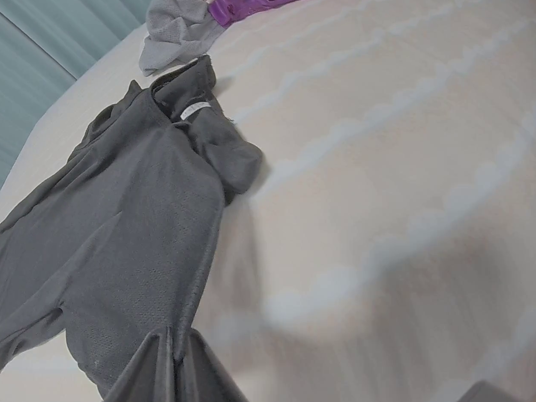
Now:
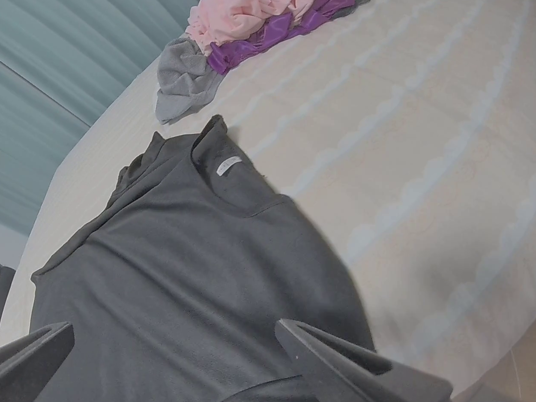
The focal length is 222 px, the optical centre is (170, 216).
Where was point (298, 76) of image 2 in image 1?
[316, 33]
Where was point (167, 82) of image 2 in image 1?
[156, 26]
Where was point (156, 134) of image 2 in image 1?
[133, 83]
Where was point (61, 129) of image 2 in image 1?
[47, 82]
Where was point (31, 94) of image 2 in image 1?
[20, 39]
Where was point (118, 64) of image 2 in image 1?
[116, 17]
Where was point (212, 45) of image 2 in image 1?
out of view
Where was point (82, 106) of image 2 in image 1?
[72, 58]
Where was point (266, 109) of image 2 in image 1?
[271, 62]
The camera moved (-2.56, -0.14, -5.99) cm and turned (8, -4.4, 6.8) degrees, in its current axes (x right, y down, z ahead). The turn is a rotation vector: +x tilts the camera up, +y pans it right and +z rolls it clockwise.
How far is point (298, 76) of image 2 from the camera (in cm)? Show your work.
Same point in image 1: (316, 33)
Lens distortion: too large to triangulate
Estimated depth ≈ 24.4 cm
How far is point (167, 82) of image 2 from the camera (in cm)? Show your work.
Same point in image 1: (156, 26)
Lens distortion: too large to triangulate
Estimated depth ≈ 39.9 cm
